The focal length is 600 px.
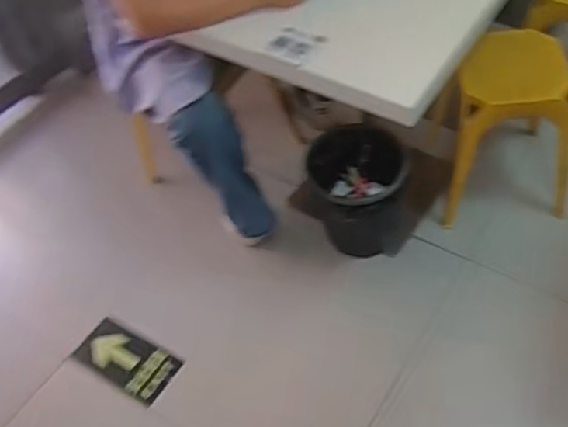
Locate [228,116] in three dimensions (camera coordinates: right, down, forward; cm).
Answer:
(-12.4, -22.6, 142.4)

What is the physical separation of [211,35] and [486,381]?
1.12 metres

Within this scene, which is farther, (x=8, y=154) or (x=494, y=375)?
(x=8, y=154)

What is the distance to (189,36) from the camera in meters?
1.43

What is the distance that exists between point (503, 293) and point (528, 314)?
8.8 cm

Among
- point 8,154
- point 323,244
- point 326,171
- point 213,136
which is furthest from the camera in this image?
point 8,154

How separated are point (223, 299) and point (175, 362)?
0.668 feet

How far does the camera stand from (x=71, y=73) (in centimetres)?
238.9

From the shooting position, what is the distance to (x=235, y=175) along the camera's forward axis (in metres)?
1.50

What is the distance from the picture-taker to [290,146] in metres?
1.93

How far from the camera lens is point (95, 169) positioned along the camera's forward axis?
212.6 centimetres

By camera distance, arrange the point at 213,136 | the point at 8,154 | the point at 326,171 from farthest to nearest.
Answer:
the point at 8,154
the point at 326,171
the point at 213,136

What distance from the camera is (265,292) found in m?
1.66

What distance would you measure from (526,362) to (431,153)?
0.73m

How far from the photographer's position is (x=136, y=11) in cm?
134.3

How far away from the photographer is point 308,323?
159.0 centimetres

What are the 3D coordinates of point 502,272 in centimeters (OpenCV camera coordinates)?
(61.3, 16.7, 160.2)

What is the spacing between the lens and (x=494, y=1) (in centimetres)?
157.0

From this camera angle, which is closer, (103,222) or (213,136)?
(213,136)

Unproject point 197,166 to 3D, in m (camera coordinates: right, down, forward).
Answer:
(-0.198, -0.110, 1.452)

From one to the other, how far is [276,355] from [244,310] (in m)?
0.15

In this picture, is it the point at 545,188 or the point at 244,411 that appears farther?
the point at 545,188

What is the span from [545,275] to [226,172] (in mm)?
893
